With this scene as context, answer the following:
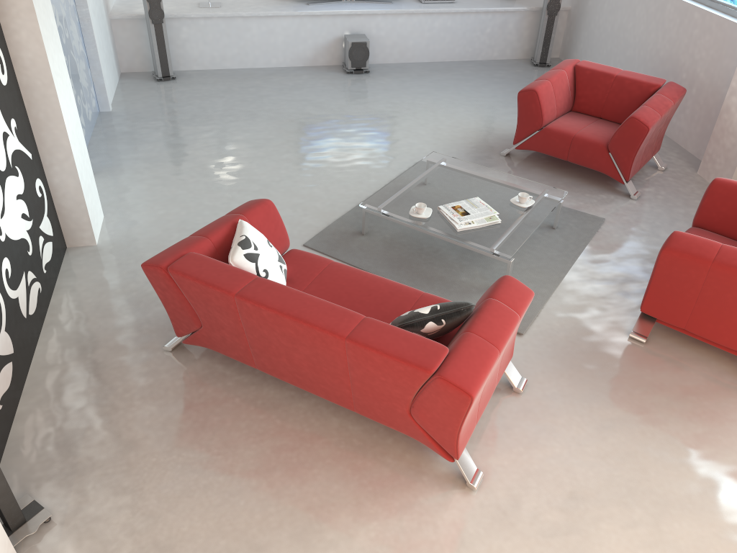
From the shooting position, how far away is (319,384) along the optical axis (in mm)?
3129

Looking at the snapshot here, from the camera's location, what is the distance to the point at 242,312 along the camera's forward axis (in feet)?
9.90

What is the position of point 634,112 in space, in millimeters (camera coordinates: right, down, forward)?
(2126, -1309, 5102)

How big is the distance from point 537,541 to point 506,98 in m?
5.43

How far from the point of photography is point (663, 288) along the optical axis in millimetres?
3750

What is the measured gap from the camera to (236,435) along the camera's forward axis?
10.6ft

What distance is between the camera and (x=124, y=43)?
23.8ft

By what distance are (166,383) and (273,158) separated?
2799 millimetres

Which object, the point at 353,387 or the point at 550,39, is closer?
the point at 353,387

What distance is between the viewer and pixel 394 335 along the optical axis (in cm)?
277

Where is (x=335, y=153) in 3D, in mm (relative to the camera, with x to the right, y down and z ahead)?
(-308, -1137, 5879)

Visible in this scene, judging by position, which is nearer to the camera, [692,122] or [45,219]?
[45,219]

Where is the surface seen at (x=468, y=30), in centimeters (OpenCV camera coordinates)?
(125, -306, 796)

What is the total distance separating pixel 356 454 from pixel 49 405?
1.63 meters

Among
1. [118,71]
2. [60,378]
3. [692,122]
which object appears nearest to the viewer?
[60,378]

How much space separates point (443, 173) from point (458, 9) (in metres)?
3.71

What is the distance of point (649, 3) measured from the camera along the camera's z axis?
6517 millimetres

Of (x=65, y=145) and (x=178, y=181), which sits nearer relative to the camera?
(x=65, y=145)

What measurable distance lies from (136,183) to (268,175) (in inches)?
42.6

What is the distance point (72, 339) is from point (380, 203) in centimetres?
219

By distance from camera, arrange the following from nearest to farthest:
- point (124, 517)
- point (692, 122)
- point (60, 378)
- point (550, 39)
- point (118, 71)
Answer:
point (124, 517)
point (60, 378)
point (692, 122)
point (118, 71)
point (550, 39)

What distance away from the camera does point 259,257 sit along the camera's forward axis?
3.37 m

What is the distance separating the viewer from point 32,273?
147 inches
